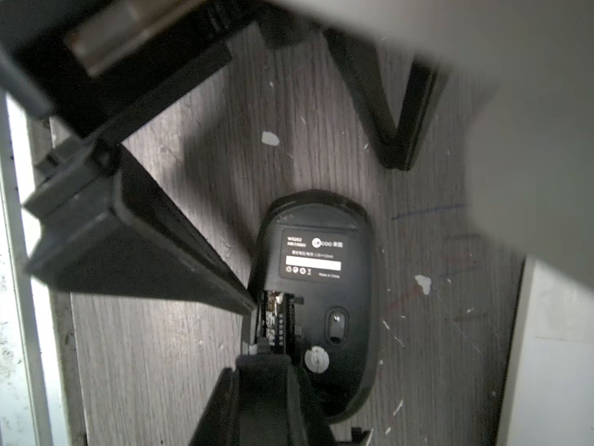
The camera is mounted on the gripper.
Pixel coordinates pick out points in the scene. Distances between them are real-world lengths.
Determine the distance from pixel column 183, row 108 to pixel column 230, row 347.

The segment joining pixel column 183, row 108 and pixel column 230, row 347 has a length of 4.7 inches.

How far is it from pixel column 544, row 304 over to pixel column 302, row 264?

The Euclidean distance from pixel column 544, row 304 to pixel column 302, row 264 measures 5.0 inches.

Judging from the image, how far is pixel column 243, row 399 from pixel column 572, row 401?

The distance separating pixel column 243, row 399 and pixel column 572, row 401 is roughly 6.8 inches.

In this picture, how far from the camera is pixel column 243, row 399?

Pixel column 243, row 399 sits 3.2 inches from the camera.

Figure out whether pixel column 302, row 264 or pixel column 572, row 401 is nearer the camera.

Of pixel column 572, row 401 and pixel column 302, row 264, the one in front from the camera's view is pixel column 302, row 264.

Estimate the camera's range to pixel column 183, row 108.

Measured from the camera, pixel column 183, row 108 is 5.1 inches away.

How far does pixel column 544, row 304 lie from the point of view of this shot?

As far as I can tell, pixel column 544, row 304 is 5.8 inches from the camera.

What's the z-distance of pixel column 440, row 132 from the camera?

From the viewpoint of this photo, pixel column 440, row 132 is 5.6 inches away.

